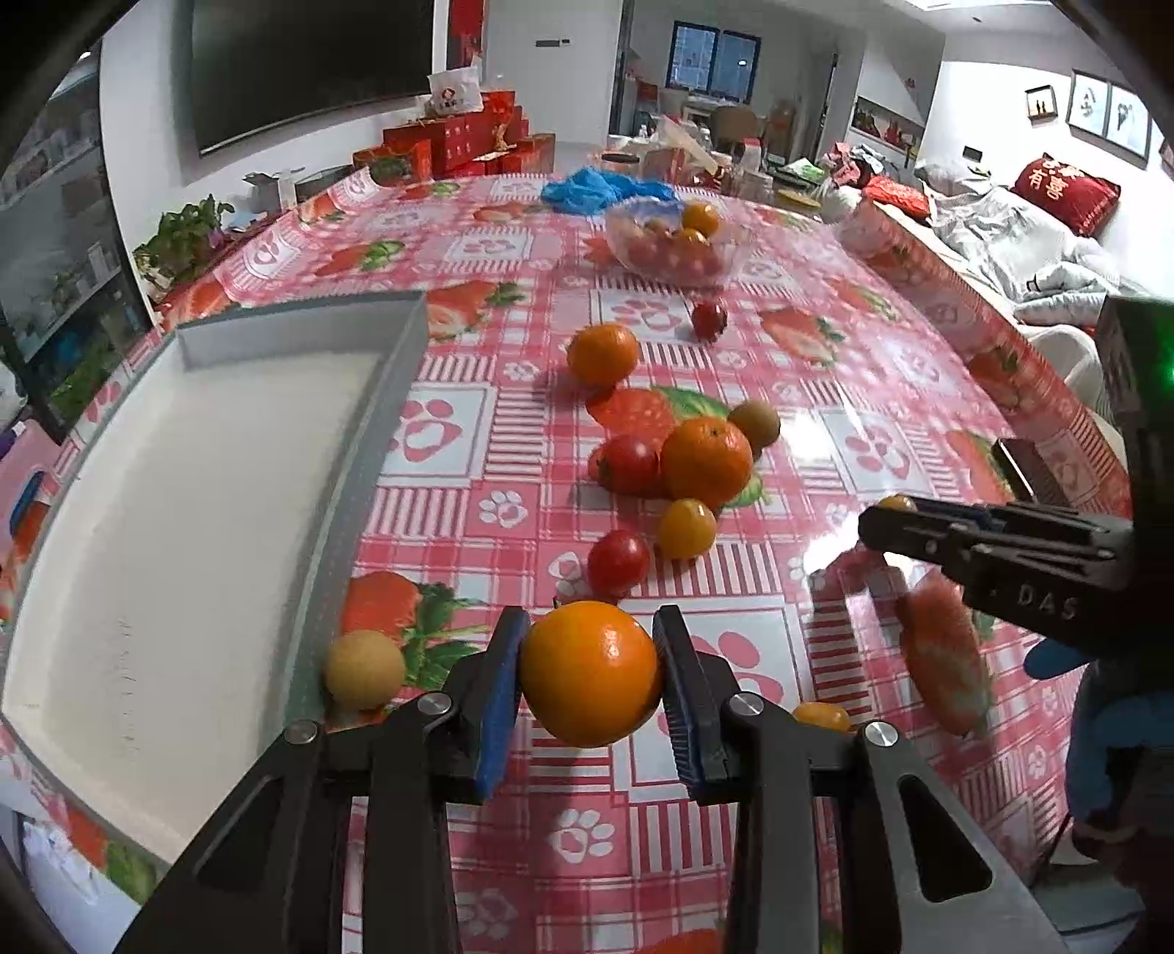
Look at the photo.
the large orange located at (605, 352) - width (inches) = 1.4
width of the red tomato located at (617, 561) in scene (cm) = 2.4
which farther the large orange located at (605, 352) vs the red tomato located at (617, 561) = large orange
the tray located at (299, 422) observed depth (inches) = 8.0
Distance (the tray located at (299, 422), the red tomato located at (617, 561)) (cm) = 18.3
